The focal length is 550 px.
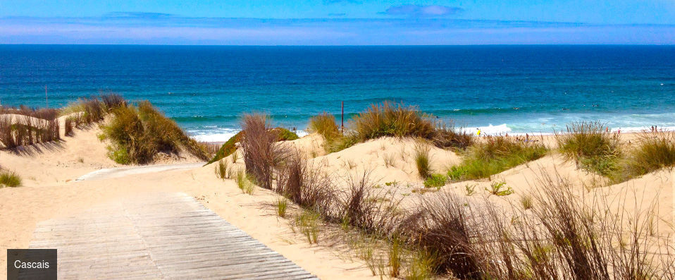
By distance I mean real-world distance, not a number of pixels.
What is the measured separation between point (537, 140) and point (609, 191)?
14.4 feet

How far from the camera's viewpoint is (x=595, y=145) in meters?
9.70

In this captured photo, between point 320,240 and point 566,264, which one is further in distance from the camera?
point 320,240

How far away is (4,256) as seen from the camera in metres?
5.91

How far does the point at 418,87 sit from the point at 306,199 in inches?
1924

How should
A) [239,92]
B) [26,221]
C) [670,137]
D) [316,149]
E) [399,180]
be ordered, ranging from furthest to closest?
1. [239,92]
2. [316,149]
3. [399,180]
4. [670,137]
5. [26,221]

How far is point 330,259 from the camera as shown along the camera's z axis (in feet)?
18.4

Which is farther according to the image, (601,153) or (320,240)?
(601,153)

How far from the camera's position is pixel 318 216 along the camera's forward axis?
7105 mm

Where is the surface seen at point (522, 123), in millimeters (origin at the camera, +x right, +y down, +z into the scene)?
(10946, -1001, 32594)

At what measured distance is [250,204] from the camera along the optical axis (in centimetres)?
834

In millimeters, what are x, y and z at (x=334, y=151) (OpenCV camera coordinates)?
(-83, 313, 14406)

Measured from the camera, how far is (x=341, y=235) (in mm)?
6430

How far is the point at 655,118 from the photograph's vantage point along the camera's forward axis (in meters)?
32.2

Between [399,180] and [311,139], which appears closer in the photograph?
[399,180]

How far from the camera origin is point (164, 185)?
457 inches

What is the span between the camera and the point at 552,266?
3.88m

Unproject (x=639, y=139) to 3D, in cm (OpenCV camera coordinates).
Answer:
(503, -1, 917)

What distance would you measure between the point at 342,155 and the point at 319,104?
29869 mm

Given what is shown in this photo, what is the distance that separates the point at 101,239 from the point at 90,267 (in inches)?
40.0

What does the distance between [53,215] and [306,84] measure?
5036 centimetres

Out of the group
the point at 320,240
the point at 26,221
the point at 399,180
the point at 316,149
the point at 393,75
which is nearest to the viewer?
the point at 320,240

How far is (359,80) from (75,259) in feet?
198
